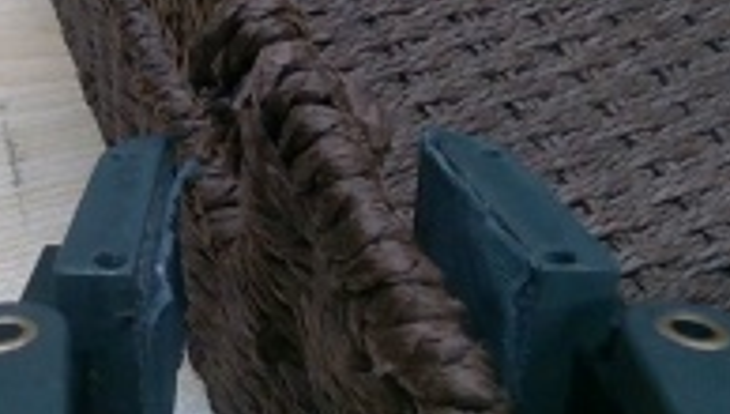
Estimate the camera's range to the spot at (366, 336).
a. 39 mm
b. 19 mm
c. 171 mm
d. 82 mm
d. 82 mm

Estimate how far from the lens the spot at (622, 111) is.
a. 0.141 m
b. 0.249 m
b. 0.249 m

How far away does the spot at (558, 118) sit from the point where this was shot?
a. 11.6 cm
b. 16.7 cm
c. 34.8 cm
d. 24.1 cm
d. 24.1 cm

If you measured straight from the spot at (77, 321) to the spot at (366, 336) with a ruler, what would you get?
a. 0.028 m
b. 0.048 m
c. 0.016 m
a. 0.028 m

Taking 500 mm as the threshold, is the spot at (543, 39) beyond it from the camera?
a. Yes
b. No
b. No

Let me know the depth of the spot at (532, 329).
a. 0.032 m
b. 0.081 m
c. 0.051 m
b. 0.081 m

